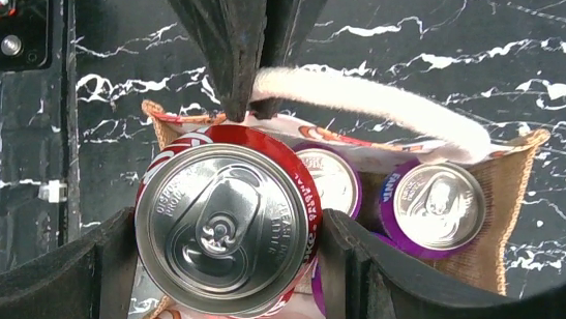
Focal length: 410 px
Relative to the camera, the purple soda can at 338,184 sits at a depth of 25.2cm.
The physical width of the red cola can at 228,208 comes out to 5.8cm.
